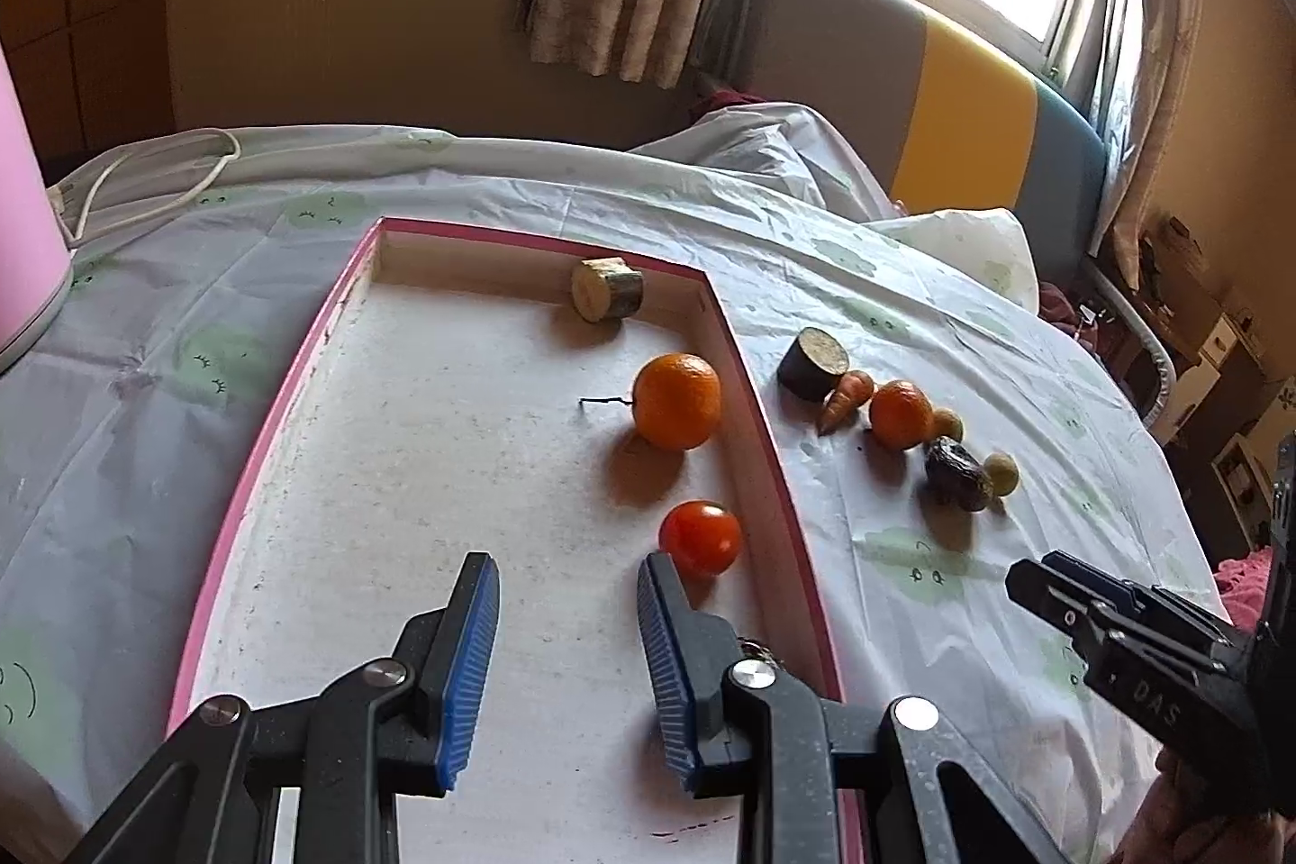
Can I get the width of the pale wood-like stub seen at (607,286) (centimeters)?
3.9cm.

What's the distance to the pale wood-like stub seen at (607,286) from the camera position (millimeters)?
268mm.

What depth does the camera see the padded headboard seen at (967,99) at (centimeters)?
80.2cm.

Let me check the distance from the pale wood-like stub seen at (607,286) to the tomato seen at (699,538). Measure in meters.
0.140m.

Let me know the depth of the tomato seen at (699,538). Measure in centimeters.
18.1cm.

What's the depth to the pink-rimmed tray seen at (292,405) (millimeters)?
187mm.

